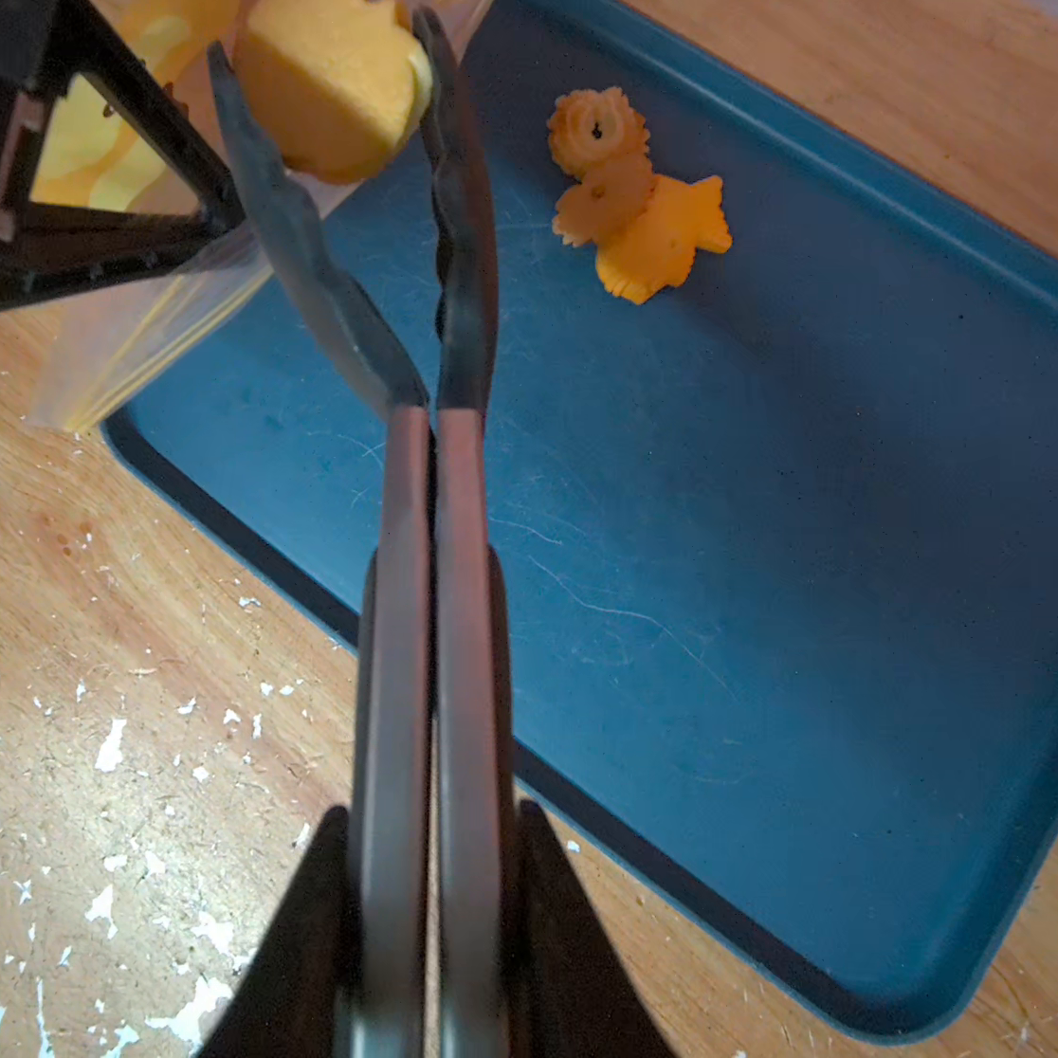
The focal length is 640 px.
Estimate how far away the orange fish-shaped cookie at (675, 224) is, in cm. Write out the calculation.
Physical size ≈ 6.1 cm
Edges: (601, 280), (721, 191)
Size in the image = √((721 − 601)² + (280 − 191)²) = 149 px
Distance from the camera = focal length × physical size / size in the image = 640 × 6.1 / 149 = 26.2 cm
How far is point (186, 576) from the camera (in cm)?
26.3
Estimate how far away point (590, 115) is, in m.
0.269
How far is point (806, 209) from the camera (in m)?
0.268
